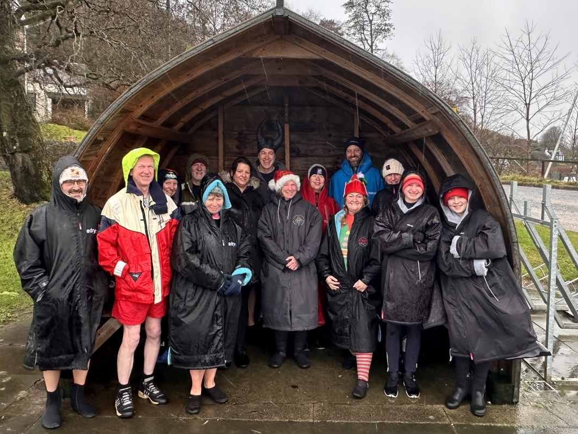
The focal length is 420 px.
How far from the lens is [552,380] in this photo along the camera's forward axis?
12.2 ft

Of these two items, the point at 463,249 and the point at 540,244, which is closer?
the point at 463,249

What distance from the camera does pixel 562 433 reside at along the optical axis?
299cm

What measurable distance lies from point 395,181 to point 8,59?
9.21m

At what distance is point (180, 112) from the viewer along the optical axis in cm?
470

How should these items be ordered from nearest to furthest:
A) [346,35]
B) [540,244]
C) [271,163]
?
1. [540,244]
2. [271,163]
3. [346,35]

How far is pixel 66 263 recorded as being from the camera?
9.70 feet

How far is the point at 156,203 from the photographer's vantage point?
126 inches

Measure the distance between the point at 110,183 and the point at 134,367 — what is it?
5.85ft

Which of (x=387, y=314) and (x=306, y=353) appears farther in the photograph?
(x=306, y=353)

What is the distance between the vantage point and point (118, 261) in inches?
119

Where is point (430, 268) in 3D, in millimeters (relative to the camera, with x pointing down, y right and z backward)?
(417, 1145, -3337)

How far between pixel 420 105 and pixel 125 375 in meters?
3.27

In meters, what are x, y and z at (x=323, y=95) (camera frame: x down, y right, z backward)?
(-1.60, 0.45, -5.47)

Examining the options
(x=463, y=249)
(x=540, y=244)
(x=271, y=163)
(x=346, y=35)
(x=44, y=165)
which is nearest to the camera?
(x=463, y=249)

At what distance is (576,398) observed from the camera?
11.4ft

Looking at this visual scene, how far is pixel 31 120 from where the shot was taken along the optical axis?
9480 mm

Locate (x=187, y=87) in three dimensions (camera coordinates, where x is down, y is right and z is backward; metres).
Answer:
(-1.25, -0.97, -4.02)

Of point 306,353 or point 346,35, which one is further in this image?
point 346,35

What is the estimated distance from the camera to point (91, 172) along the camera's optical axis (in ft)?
11.9

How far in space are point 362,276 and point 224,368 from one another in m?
1.61

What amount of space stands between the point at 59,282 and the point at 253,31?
94.9 inches

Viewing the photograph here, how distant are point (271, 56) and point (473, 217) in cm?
217
